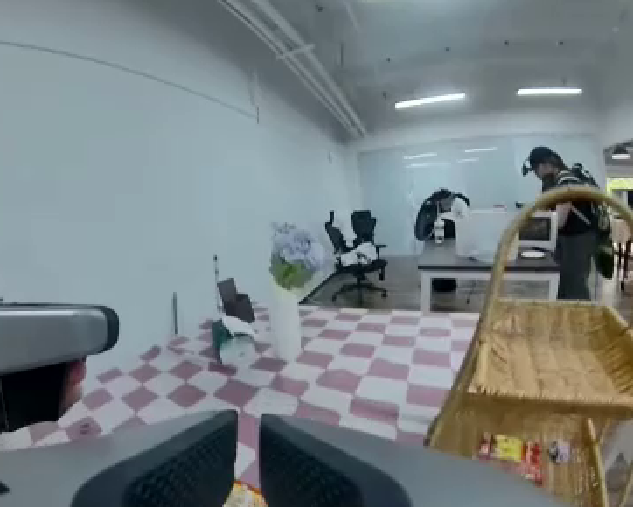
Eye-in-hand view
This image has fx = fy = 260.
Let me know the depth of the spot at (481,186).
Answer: 4.50 metres.
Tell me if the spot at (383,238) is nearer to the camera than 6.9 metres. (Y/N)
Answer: Y.
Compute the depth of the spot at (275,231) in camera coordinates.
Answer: 0.60 metres.
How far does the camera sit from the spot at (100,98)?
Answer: 0.94 metres.
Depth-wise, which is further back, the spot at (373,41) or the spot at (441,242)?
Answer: The spot at (373,41).
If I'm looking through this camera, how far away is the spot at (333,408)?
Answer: 0.42 metres.
